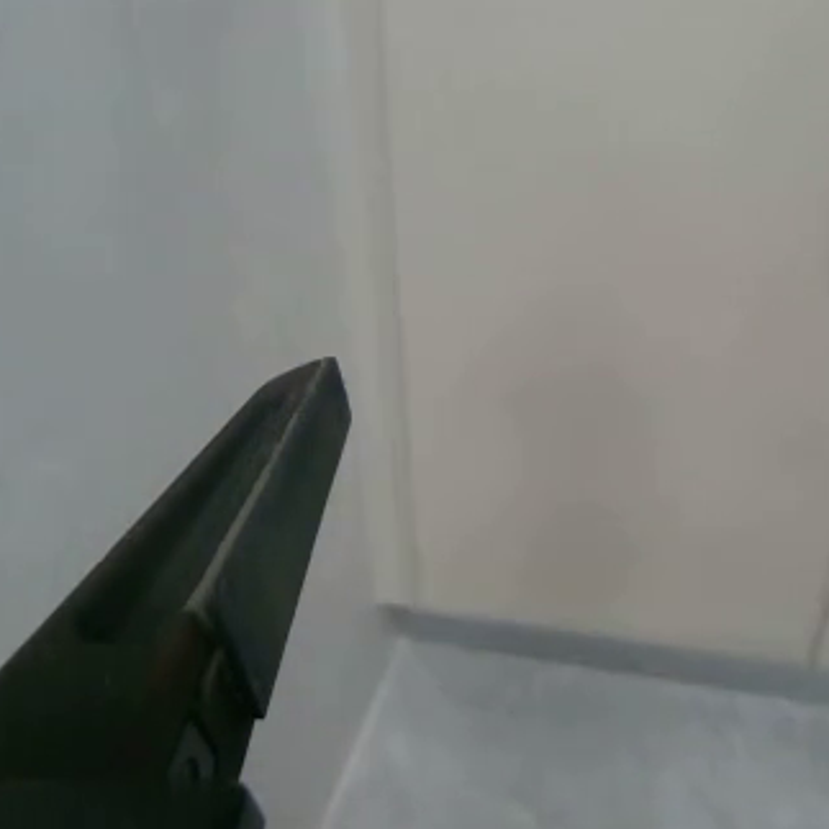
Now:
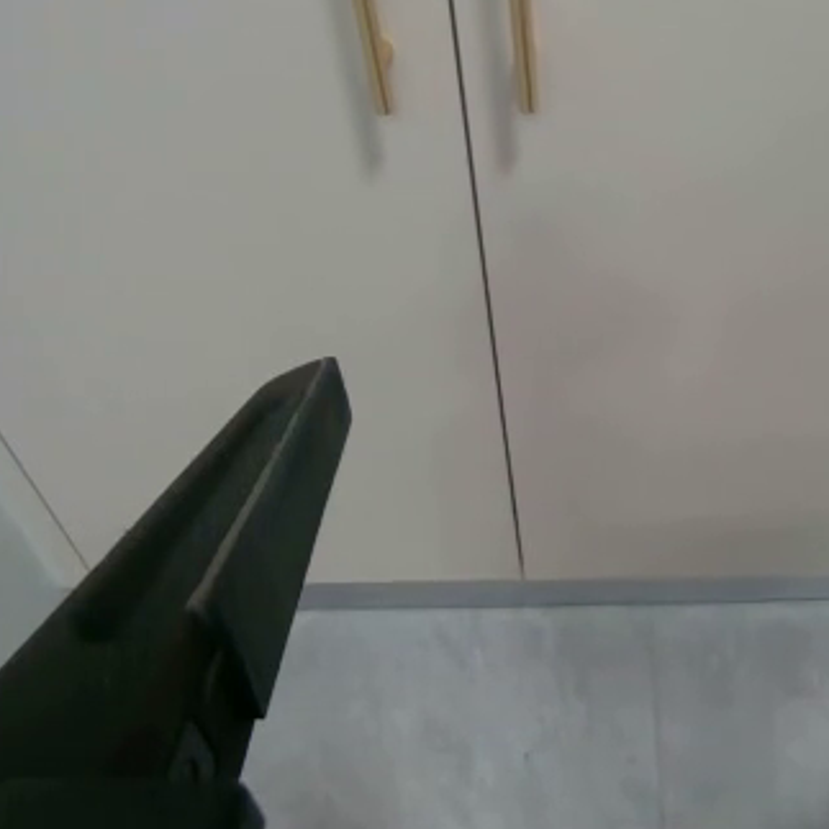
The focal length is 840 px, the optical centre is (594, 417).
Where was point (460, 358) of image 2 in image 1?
out of view
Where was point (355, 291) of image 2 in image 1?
[780, 384]
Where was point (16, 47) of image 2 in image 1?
[599, 154]
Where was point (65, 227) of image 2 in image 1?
[561, 296]
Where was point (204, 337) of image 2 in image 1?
[631, 403]
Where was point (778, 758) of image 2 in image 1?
out of view
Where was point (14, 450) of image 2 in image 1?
[412, 476]
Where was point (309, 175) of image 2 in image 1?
[787, 285]
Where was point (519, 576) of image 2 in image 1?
[809, 659]
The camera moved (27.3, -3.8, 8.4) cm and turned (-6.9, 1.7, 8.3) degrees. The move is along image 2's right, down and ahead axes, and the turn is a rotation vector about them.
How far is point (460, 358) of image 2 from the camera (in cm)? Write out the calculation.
Same point in image 1: out of view, so can't triangulate
Depth ≈ 59.5 cm
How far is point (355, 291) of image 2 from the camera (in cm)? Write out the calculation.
Same point in image 1: (780, 384)
Lens distortion: small
Corrected for the turn = (780, 384) rotated by (6.9, -1.7, -8.3) degrees = (742, 257)
Shift in x = 742 − 355 = 387 px
Pixels from centre = 742 − 594 = 148 px
Depth = (focal length × move right − pixels from centre × move ahead) / shift = (840 × 27.3 − 148 × 8.4) / 387 = (22932 − 1243.2) / 387 = 21688.8 / 387 = 56.0 cm
